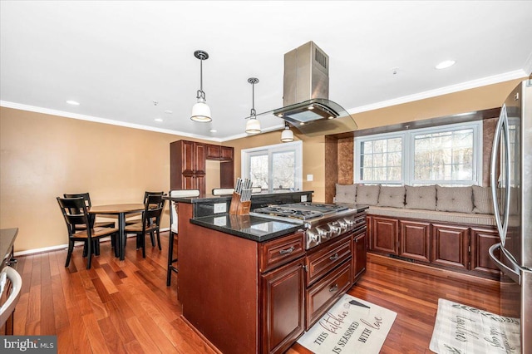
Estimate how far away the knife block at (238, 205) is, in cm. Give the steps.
Edge pixels: (234, 192), (234, 215)
Real span ≈ 21.8 cm
Span in the image = 215 - 192 = 23 px
Focal length ≈ 220 px
Depth = focal length * real span / span in the image = 220 * 21.8 / 23 = 208.5 cm
